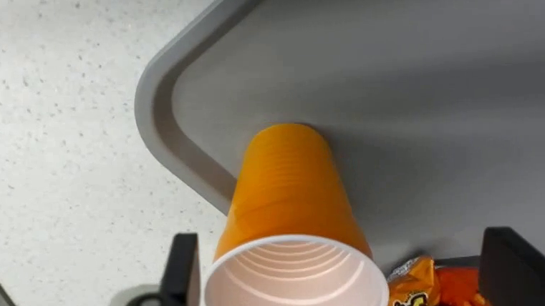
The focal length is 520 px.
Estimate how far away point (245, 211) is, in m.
0.261
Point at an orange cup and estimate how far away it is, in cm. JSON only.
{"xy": [296, 288], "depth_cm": 31.0}
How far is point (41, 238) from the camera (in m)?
0.409
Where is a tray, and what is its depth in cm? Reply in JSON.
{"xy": [480, 61], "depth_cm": 29.9}
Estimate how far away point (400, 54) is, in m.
0.298
